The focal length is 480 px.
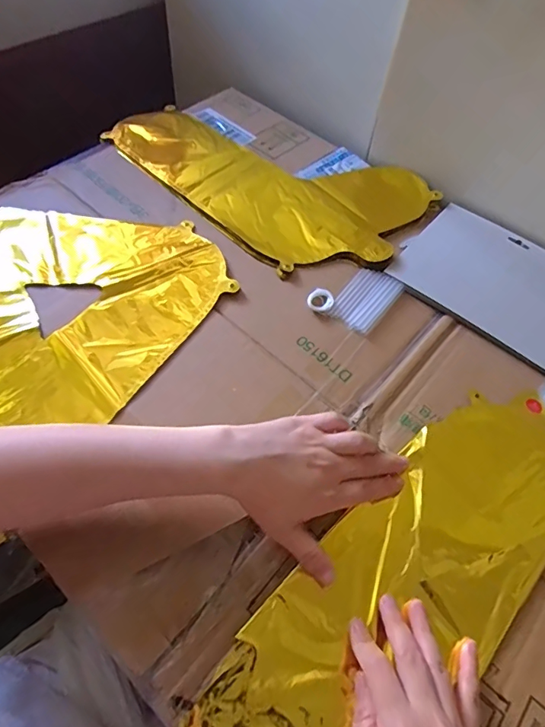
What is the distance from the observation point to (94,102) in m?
0.931

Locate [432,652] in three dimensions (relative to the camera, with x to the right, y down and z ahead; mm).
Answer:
(108, 193, 337)

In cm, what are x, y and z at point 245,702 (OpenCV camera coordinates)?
(-1.8, 22.2, 33.2)

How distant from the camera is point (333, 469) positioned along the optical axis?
380 millimetres

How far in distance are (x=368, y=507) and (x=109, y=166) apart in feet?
1.674

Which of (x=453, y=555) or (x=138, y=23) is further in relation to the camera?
(x=138, y=23)

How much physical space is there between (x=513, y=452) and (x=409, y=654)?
192 mm

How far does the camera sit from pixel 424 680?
0.315 m

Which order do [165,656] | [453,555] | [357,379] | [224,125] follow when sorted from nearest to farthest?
[165,656] → [453,555] → [357,379] → [224,125]

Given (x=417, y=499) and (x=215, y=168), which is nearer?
(x=417, y=499)

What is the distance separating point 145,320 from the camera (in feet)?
1.552

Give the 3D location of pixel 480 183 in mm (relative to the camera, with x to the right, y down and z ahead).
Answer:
(264, -230, 601)

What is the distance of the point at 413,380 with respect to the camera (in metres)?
0.468

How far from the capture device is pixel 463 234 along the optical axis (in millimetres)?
576

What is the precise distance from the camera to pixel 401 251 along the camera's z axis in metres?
0.553

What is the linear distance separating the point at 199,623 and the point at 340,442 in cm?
16.5

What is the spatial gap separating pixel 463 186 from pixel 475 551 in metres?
0.449

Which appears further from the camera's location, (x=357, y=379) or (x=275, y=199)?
(x=275, y=199)

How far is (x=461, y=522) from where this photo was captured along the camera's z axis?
0.394m

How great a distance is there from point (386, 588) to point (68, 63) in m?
0.978

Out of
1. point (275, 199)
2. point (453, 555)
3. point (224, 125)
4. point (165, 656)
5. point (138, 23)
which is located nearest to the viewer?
point (165, 656)

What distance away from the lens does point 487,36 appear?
0.493 m

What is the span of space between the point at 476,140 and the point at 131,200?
1.392 ft
